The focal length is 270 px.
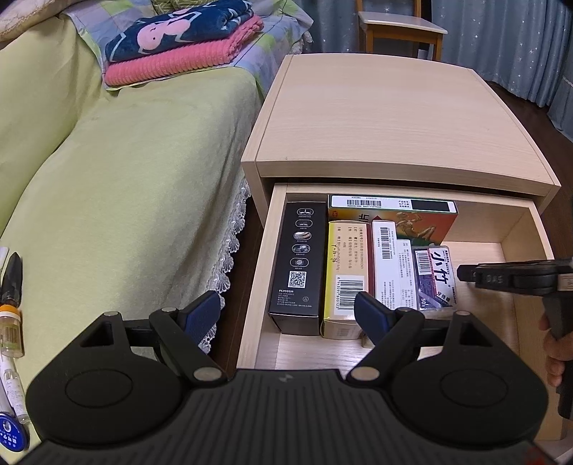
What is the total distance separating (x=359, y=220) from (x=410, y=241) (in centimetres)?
7.5

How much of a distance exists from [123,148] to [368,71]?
49.0cm

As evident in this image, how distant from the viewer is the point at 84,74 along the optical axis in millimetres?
606

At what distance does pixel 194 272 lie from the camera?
1.483ft

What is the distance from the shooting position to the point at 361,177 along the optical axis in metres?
0.274

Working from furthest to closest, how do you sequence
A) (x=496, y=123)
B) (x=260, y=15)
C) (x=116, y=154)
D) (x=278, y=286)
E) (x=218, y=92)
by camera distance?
(x=260, y=15), (x=218, y=92), (x=116, y=154), (x=496, y=123), (x=278, y=286)

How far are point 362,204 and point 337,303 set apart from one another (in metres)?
0.104

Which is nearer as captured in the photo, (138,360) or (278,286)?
(138,360)

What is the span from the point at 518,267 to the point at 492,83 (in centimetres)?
222.2

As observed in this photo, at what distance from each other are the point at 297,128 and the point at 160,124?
1.104ft

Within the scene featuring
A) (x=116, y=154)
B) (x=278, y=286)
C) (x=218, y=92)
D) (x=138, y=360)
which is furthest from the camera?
(x=218, y=92)

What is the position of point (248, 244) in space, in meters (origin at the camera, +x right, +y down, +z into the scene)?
(-0.113, 0.017, 0.742)

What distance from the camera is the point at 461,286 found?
0.915 ft

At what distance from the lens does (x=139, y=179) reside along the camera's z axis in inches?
15.11

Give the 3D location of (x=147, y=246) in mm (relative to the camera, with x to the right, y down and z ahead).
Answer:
(-196, 12, 337)

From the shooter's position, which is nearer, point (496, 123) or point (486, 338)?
point (486, 338)

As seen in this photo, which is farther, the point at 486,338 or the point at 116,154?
the point at 116,154

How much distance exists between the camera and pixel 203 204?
445 mm

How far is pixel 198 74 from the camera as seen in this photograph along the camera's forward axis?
656mm

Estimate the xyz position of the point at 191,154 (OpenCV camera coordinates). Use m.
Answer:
(-0.170, -0.146, 0.435)

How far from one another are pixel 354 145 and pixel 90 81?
981 millimetres

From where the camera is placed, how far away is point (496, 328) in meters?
0.242

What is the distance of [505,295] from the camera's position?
26.0 cm
